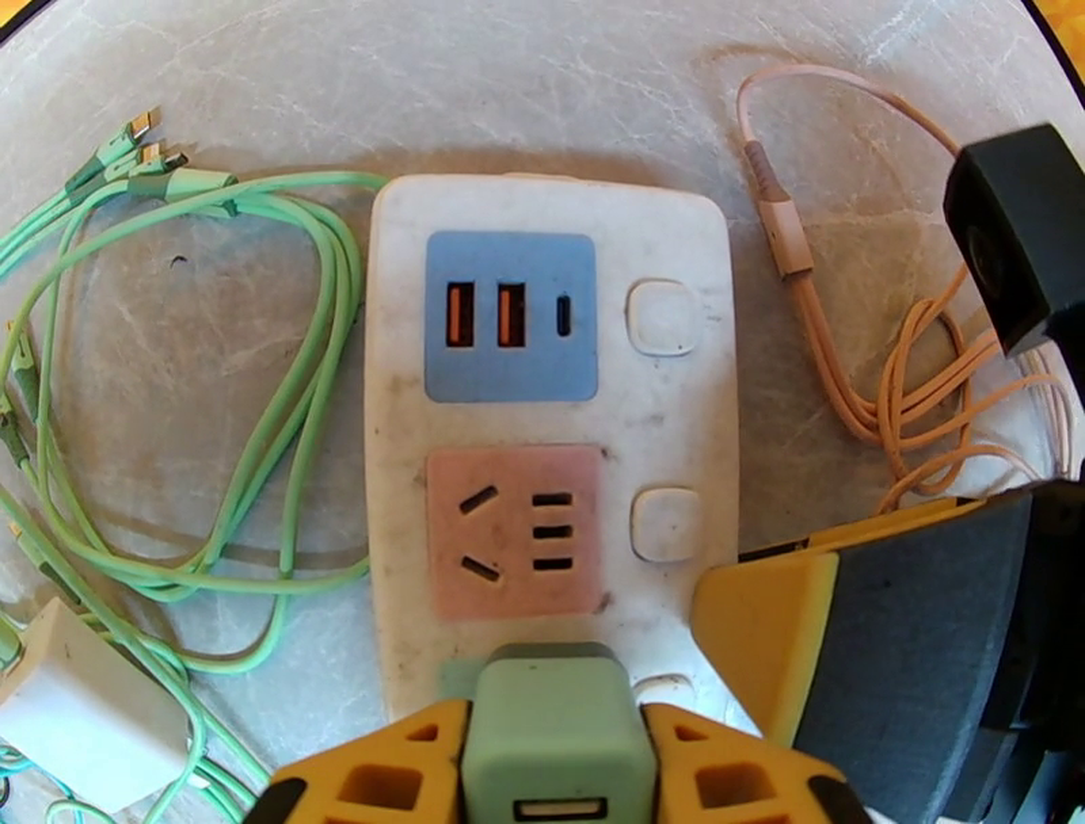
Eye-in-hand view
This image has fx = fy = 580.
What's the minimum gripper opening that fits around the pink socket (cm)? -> Approximately 3.3 centimetres.
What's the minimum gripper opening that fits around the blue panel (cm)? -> Approximately 3.3 centimetres.
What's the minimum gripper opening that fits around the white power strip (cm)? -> Approximately 7.5 centimetres.
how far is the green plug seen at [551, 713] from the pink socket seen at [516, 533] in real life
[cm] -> Approximately 4.0 centimetres.
